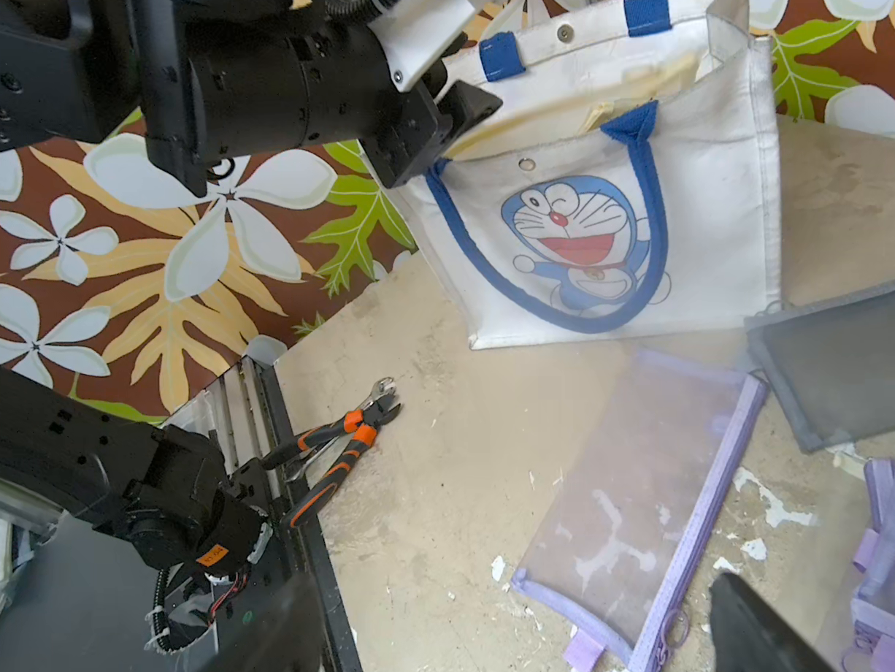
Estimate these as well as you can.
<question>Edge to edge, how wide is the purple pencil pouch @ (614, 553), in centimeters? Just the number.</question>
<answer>11.7</answer>
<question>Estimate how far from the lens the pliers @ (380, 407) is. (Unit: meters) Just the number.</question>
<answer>0.548</answer>
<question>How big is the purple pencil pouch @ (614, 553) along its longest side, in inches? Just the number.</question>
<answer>9.6</answer>
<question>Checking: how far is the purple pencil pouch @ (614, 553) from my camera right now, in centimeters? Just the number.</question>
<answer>37.1</answer>
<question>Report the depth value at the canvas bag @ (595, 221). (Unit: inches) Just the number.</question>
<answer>15.6</answer>
